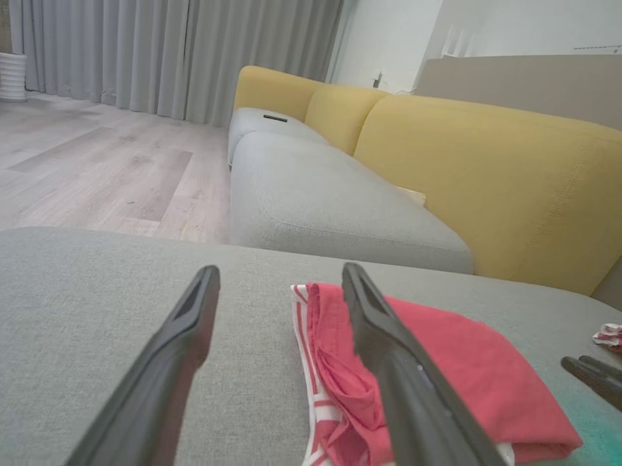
The distance between the lens and point (431, 293) is 0.44 meters.
The straight-line distance between the floor near (25, 161) and point (208, 197) is 0.90 meters.
The camera is separated from the floor near (25, 161) by 1.38 meters.
The depth offset of the white ribbed pot near (11, 76) relative to point (389, 399) is 2.18 meters.
The camera sees the sofa near (330, 200) at a depth of 0.77 meters.
Point (92, 183) appears at a camera distance of 1.35 meters.
